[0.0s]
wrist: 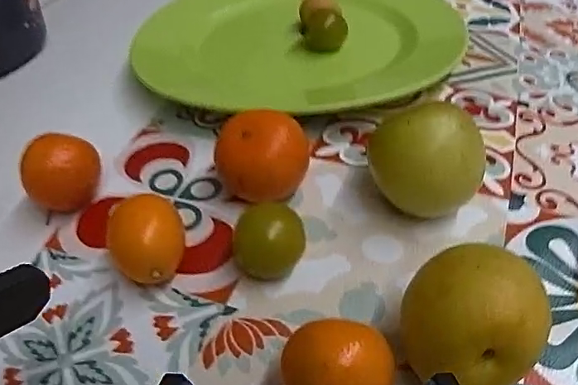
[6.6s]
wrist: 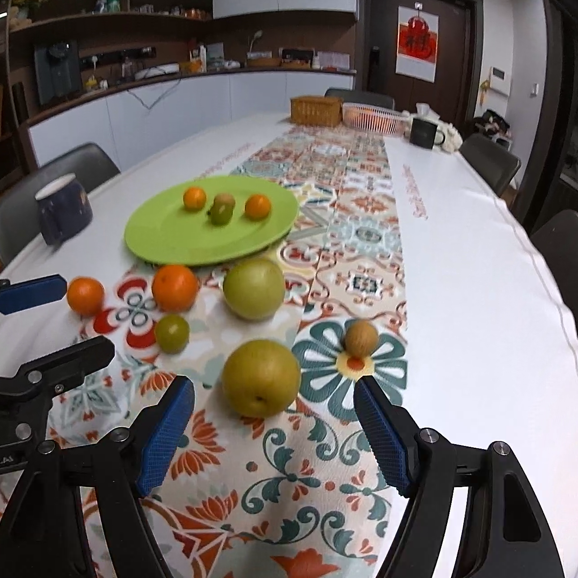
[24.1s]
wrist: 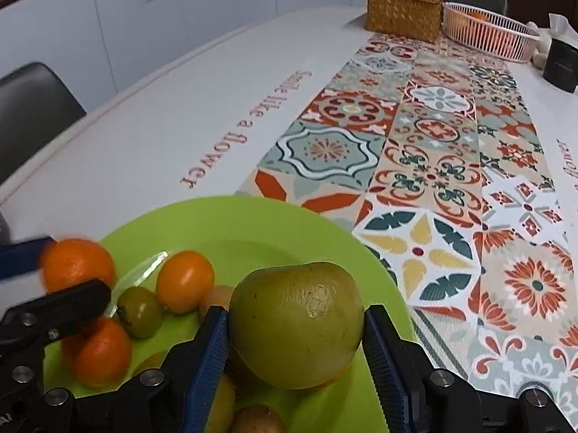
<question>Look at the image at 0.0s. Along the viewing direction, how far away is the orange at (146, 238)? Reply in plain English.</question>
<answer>The distance from the camera to the orange at (146, 238) is 18.6 cm.</answer>
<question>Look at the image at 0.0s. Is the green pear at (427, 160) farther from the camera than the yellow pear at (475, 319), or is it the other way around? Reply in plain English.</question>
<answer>From the camera's viewpoint, the farther of the green pear at (427, 160) and the yellow pear at (475, 319) is the green pear.</answer>
